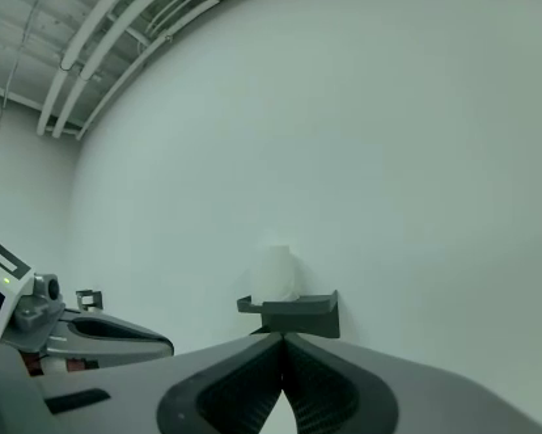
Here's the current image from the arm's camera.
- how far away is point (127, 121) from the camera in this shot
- around 39.6 inches
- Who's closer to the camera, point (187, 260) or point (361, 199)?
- point (361, 199)
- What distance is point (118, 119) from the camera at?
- around 43.9 inches
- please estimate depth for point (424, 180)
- around 12.2 inches
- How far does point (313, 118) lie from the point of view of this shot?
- around 17.2 inches
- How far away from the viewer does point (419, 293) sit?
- around 10.9 inches
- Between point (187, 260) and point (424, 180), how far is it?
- around 23.6 inches
